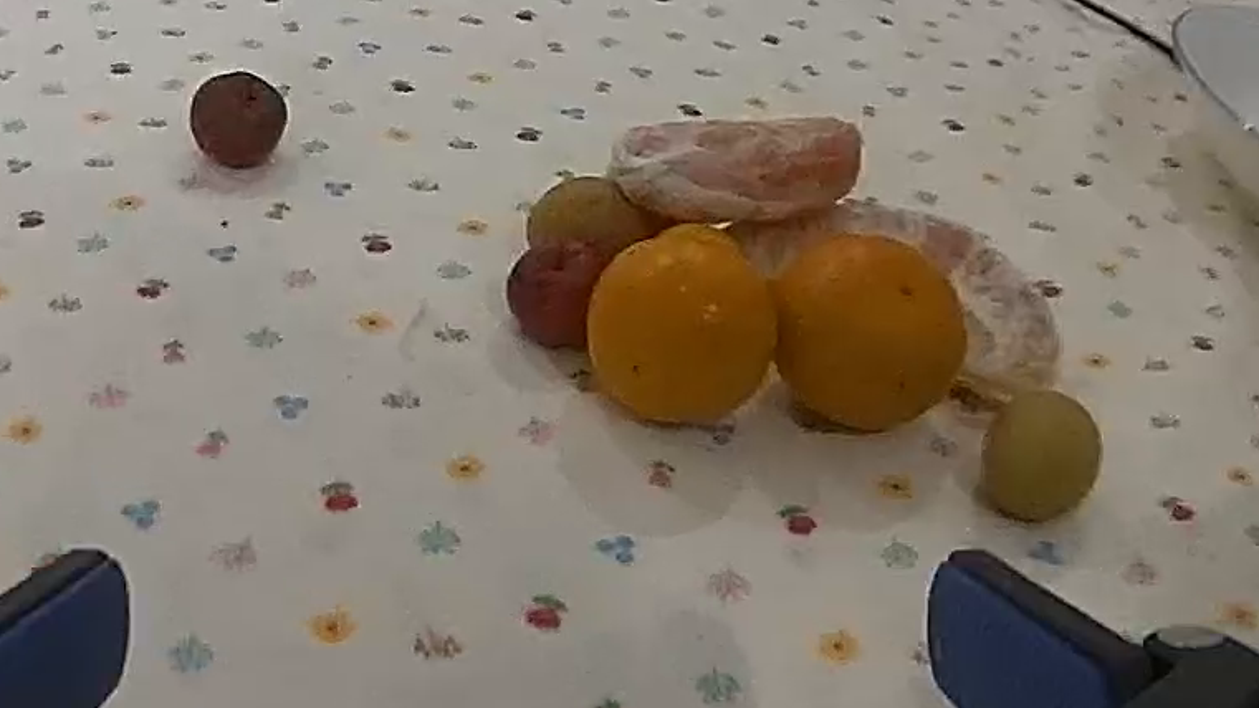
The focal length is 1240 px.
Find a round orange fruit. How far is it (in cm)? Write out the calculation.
Pixel: (874, 339)
Opposite edges: (866, 234), (875, 431)
Size in pixels = √((875 − 866)² + (431 − 234)²) = 197 px
Physical size ≈ 4.1 cm
Distance from the camera = focal length × physical size ÷ size in pixels = 1240 × 4.1 ÷ 197 = 25.8 cm
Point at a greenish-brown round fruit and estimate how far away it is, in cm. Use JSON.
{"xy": [1039, 460], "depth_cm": 23.5}
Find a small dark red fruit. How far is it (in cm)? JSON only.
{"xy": [239, 116], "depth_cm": 31.8}
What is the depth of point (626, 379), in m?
0.25
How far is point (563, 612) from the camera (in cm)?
21.3
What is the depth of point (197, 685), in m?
0.19
